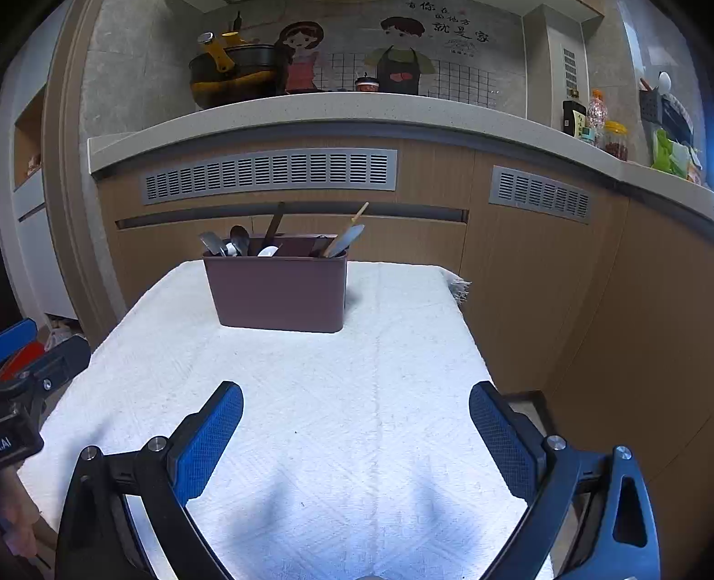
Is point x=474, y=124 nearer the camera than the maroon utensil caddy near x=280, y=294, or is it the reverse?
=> maroon utensil caddy near x=280, y=294
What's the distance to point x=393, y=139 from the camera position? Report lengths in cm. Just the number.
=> 47
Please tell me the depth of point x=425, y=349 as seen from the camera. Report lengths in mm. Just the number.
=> 338
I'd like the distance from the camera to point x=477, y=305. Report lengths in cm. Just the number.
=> 62
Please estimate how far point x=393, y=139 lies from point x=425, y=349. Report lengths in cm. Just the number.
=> 38
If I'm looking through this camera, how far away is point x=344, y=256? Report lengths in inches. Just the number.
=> 13
